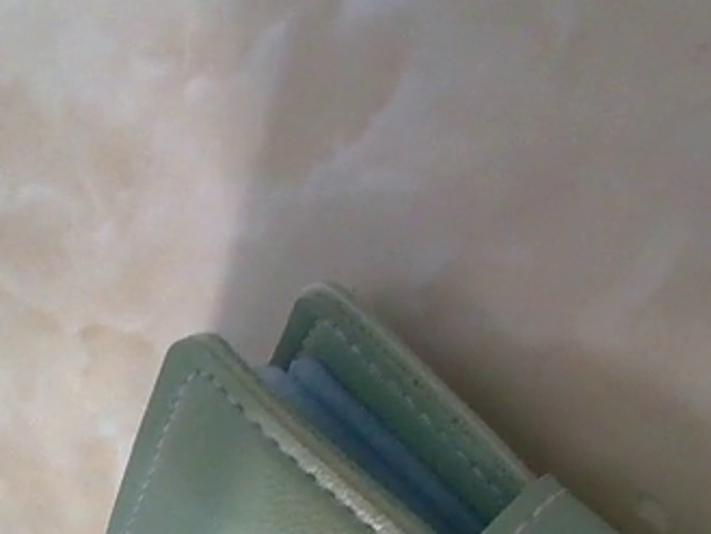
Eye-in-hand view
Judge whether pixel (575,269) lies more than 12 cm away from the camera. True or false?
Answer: false
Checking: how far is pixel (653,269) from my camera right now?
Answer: 9.1 cm
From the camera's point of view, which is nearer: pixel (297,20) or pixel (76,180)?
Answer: pixel (297,20)
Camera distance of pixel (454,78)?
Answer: 9.9 cm
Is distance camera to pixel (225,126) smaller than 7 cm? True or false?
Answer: false
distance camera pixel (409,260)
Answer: 11.0 cm
